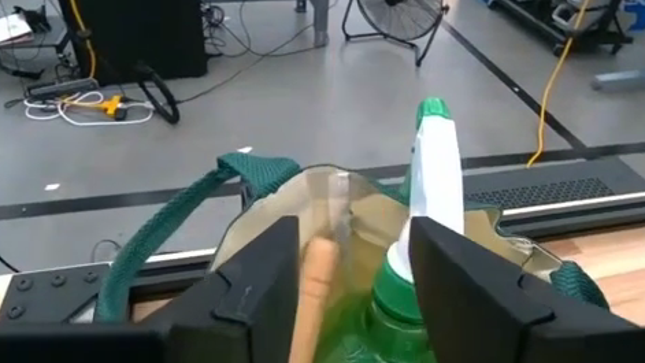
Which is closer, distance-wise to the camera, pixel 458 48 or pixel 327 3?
pixel 327 3

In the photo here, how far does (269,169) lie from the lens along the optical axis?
203mm

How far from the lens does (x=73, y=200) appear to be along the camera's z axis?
156.8 centimetres

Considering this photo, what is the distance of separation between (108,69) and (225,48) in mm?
696

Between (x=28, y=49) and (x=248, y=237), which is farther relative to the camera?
(x=28, y=49)

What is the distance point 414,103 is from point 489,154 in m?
0.479

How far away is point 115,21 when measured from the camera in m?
1.970

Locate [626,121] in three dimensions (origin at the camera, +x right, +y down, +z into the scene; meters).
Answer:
(1.529, -0.304, 2.218)

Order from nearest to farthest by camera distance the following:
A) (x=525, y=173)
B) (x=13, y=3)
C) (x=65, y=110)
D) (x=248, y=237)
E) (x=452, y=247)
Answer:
(x=452, y=247), (x=248, y=237), (x=525, y=173), (x=65, y=110), (x=13, y=3)

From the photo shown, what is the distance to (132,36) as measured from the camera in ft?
6.714

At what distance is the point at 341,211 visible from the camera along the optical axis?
0.195m

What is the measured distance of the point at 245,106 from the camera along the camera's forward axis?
2.104 meters

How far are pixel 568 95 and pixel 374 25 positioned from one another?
3.807 ft

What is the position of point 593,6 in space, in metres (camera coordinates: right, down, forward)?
(1.609, -1.041, 2.584)

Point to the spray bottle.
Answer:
(396, 295)

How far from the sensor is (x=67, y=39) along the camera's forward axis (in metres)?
2.188

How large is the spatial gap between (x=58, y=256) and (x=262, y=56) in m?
1.557

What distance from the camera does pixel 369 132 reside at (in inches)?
78.96
